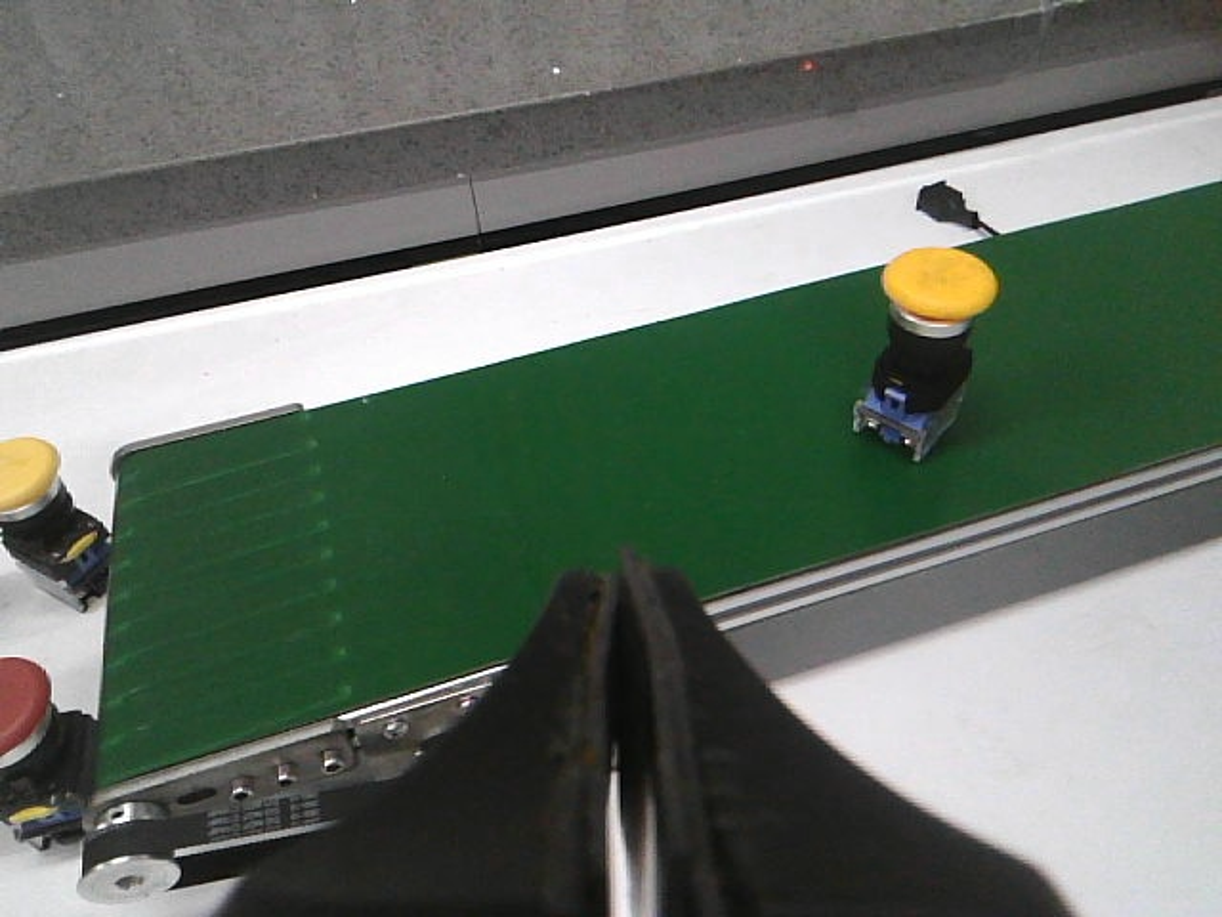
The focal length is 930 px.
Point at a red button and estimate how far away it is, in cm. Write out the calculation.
Position in the image: (23, 679)
Endpoints: (25, 660), (25, 740)
Size in pixels = 740 - 660 = 80 px
Real size: about 2.7 cm
Distance = focal length * real size / size in pixels = 930 * 2.7 / 80 = 31.4 cm
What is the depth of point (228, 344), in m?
0.538
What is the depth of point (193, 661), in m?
0.320
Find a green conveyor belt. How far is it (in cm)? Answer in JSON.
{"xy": [325, 562], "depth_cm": 34.6}
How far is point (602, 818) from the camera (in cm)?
7.8
